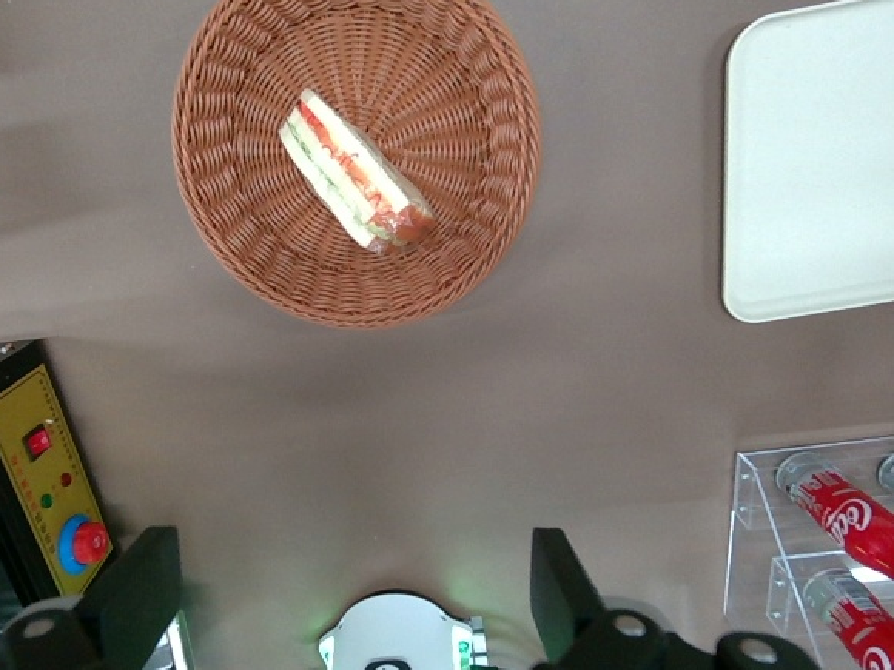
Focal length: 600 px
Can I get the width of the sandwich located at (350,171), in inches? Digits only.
2.1

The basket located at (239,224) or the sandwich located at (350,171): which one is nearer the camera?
sandwich

